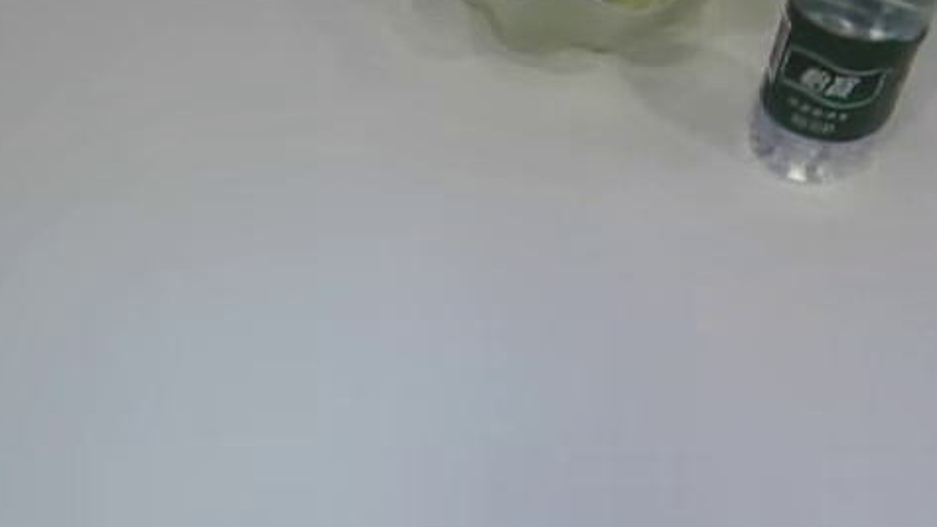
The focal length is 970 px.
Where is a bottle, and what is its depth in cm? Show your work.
Location: (863, 4)
Edge pixels: (779, 33), (909, 70)
Size in pixels = sqrt((909 - 779)^2 + (70 - 33)^2) = 135 px
True size ≈ 5.5 cm
Distance = focal length * true size / size in pixels = 970 * 5.5 / 135 = 39.5 cm
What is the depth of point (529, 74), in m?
0.509
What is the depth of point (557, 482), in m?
0.374
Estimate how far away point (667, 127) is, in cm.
48.6
